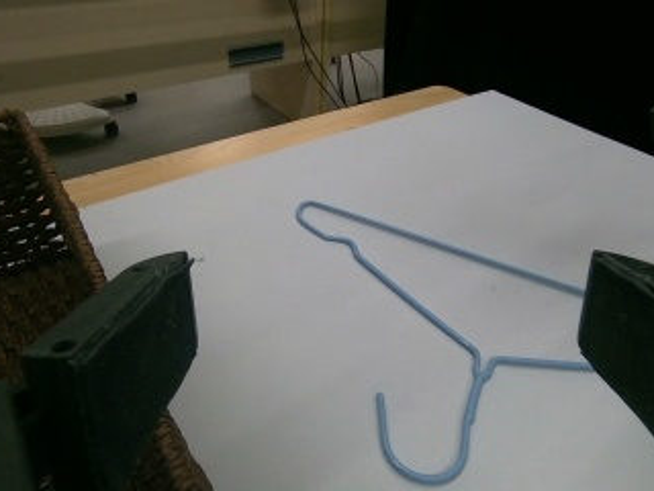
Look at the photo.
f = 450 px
farther item, the point at (458,142) vs the point at (150,93): The point at (150,93)
camera depth of the point at (299,95): 177.8 centimeters
distance camera to the point at (481,377): 28.2 centimeters
